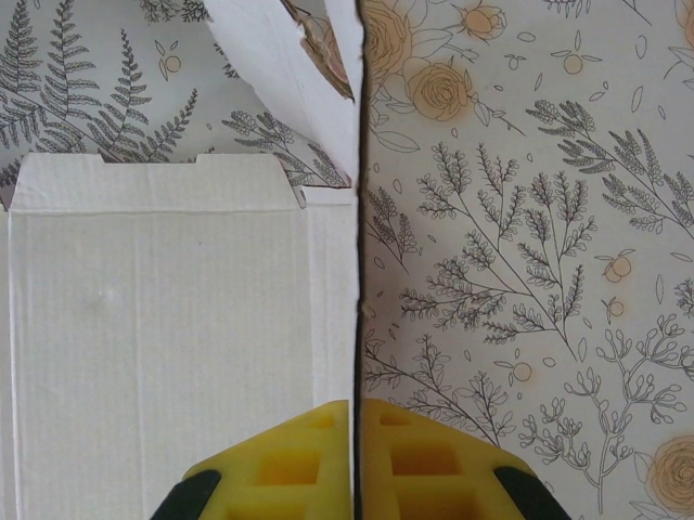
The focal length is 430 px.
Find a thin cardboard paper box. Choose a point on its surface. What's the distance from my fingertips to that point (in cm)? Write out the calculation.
Where the fingertips would meet: at (355, 420), depth ≈ 9.3 cm
Thin cardboard paper box: at (184, 298), depth ≈ 19.8 cm
Ahead = object depth - fingertip depth = 19.8 - 9.3 = 10.5 cm
Right of the fingertips ≈ -7.9 cm
Down from the fingertips ≈ -1.7 cm
Straight-line distance = sqrt(ahead^2 + right^2 + down^2) = sqrt(10.5^2 + (-7.9)^2 + (-1.7)^2) = 13.2 cm
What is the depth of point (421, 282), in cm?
20.0
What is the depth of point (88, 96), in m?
0.195
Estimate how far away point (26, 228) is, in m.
0.196
